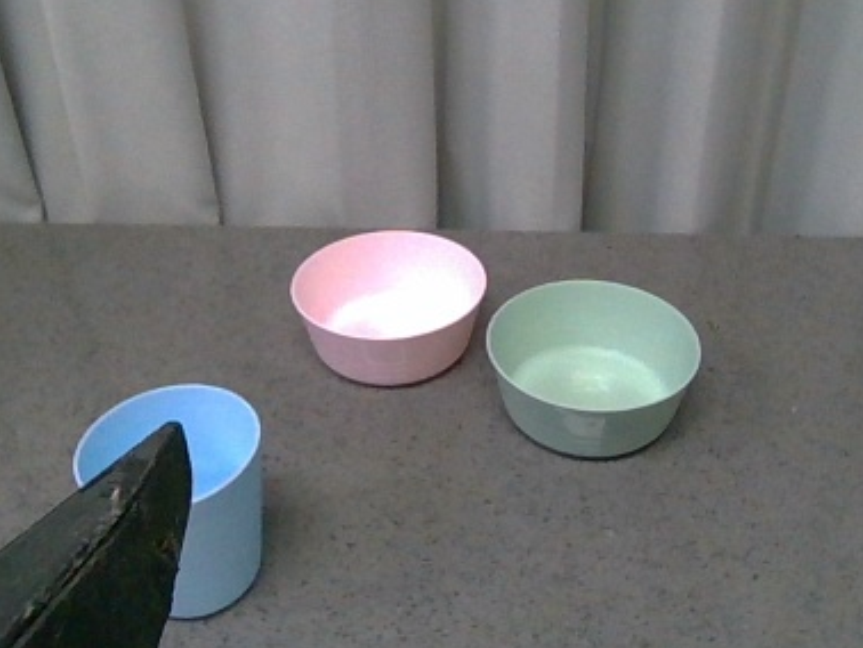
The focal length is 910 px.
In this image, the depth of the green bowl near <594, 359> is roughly 0.563 metres.
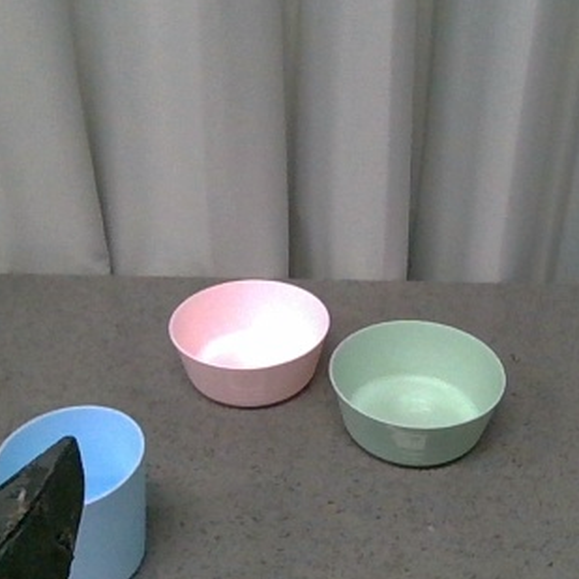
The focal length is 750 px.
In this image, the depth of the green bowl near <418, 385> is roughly 0.565 metres.
